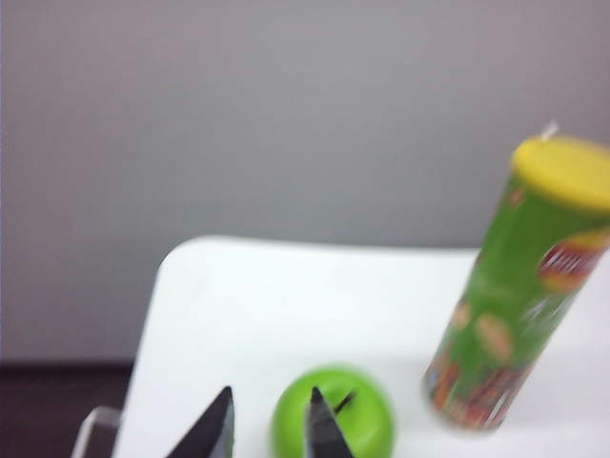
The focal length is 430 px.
- Looking at this photo, is the spot at (456,281) farther from the camera than the apple at (357,424)? (yes/no)
- yes
- which one is more distant the can at (510,305) or the spot at (542,426)
- The spot at (542,426), by depth.
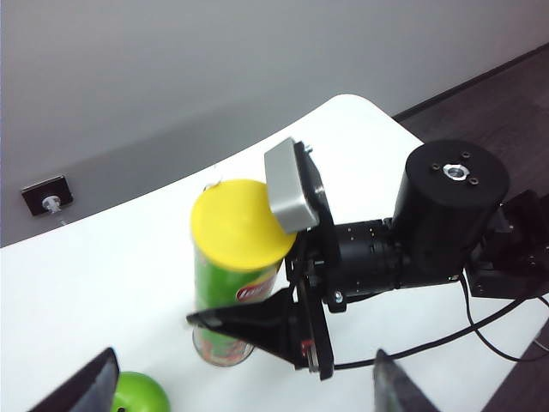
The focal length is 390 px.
- Looking at this photo, is the spot at (467,135) farther from the camera than the yellow lid at (238,224)? (yes/no)
- yes
- which one is more distant the spot at (290,154) or the spot at (284,376)
- The spot at (284,376), by depth.
